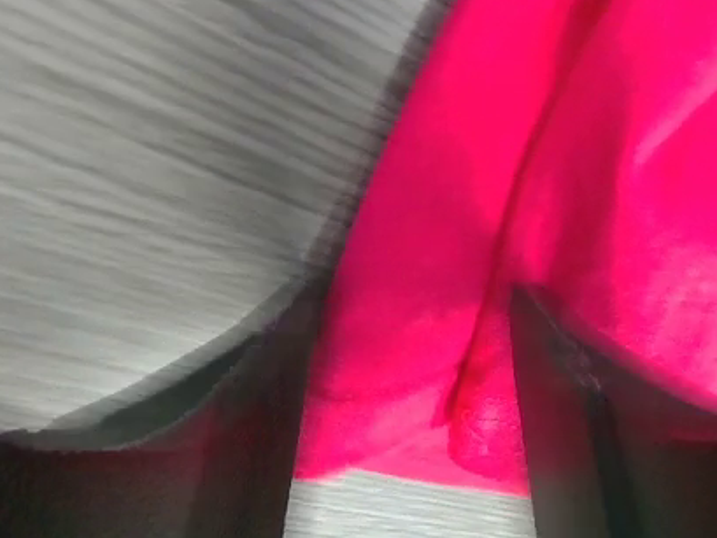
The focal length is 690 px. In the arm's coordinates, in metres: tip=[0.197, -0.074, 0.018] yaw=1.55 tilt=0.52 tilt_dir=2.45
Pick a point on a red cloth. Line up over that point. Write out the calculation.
Red cloth: pixel (700, 92)
Spot straight below the gripper: (412, 288)
Error right in the picture ≈ 0.062 m
Error up in the picture ≈ 0.040 m
Picture right, in the arm's axes = (cos(yaw), sin(yaw)) = (cos(1.55), sin(1.55)) = (0.021, 1.000)
Picture up, in the arm's axes = (-sin(yaw), cos(yaw)) = (-1.000, 0.021)
Move = error right × picture right + error up × picture up = 0.062 × (0.021, 1.000) + 0.040 × (-1.000, 0.021) = (-0.039, 0.063) m
New position = tip + move = (0.197, -0.074) + (-0.039, 0.063) = (0.158, -0.011) m
Distance to move = √((-0.039)² + 0.063²) = 0.074 m
Lined up already (within 0.02 m)? 0.074 ≥ 0.02, so no
